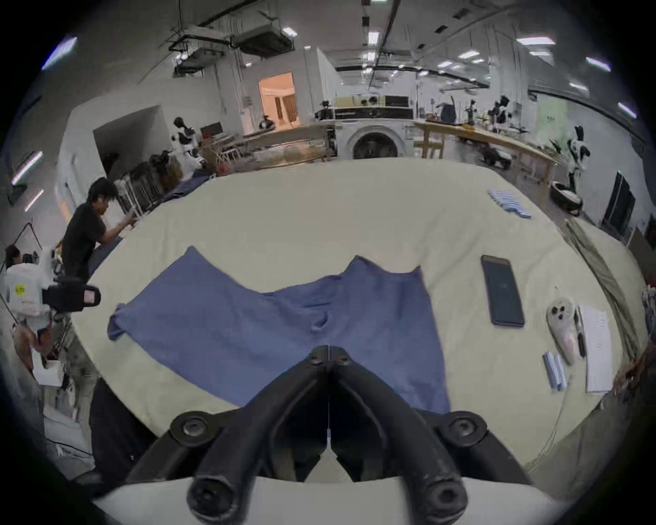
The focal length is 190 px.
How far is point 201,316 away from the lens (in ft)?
1.055

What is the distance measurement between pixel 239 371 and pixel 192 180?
131.6 centimetres

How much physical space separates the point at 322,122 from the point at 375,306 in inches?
57.10

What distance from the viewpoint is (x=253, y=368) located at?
249 mm

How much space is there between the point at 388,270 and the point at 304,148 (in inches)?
81.71

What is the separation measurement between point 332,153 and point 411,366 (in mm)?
1821

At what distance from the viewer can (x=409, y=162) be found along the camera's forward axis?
0.814 meters

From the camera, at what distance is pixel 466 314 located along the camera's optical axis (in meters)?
0.258

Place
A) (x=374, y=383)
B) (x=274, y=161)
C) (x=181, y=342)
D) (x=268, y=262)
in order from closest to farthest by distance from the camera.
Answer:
(x=374, y=383) → (x=181, y=342) → (x=268, y=262) → (x=274, y=161)

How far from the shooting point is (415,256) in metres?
0.367

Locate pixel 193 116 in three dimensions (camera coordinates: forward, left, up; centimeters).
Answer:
(334.1, 355.3, 387.9)

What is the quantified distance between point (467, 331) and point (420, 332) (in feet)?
0.263

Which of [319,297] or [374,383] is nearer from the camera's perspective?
[374,383]

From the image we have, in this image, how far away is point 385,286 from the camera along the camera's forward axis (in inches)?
12.74

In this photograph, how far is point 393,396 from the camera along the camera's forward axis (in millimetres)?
63

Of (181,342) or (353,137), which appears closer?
(181,342)

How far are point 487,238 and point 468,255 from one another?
11.0 centimetres

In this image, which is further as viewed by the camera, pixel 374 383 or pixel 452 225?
pixel 452 225

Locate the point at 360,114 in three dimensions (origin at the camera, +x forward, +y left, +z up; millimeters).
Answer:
(1110, -230, 1055)

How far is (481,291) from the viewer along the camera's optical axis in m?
0.281

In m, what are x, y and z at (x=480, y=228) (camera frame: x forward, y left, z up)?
(0.405, -0.404, 0.091)

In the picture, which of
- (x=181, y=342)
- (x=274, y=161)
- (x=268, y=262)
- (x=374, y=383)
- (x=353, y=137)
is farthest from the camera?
(x=274, y=161)

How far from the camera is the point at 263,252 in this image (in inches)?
17.12
